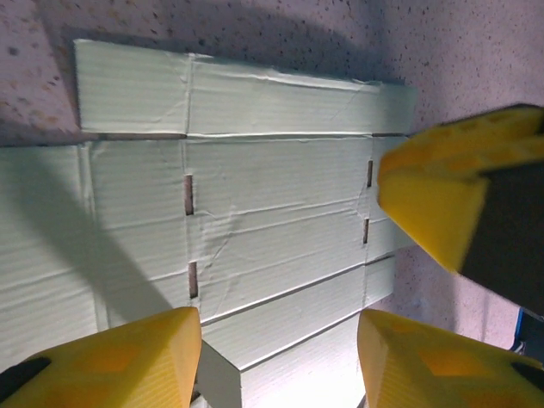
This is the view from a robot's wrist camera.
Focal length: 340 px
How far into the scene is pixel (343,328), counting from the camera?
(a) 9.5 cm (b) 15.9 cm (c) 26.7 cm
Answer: (c) 26.7 cm
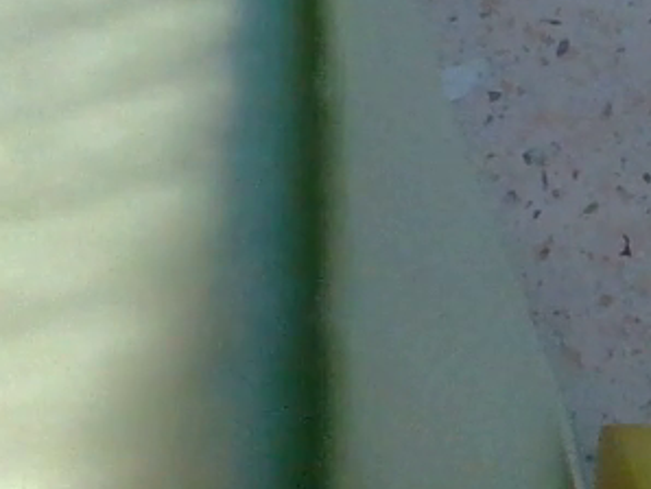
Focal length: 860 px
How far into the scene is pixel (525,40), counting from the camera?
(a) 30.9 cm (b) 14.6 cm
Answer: (b) 14.6 cm
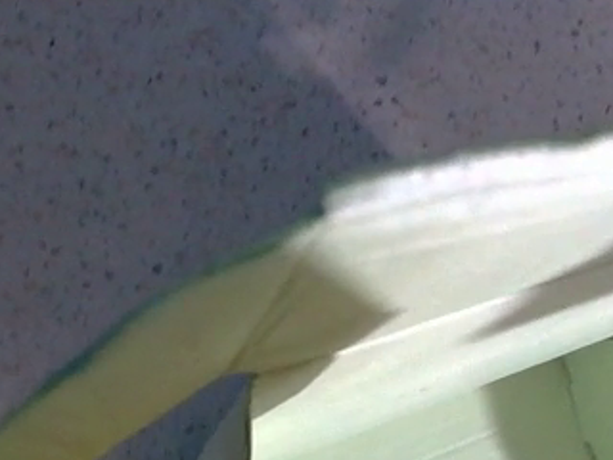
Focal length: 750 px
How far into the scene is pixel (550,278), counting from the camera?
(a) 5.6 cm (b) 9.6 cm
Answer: (b) 9.6 cm
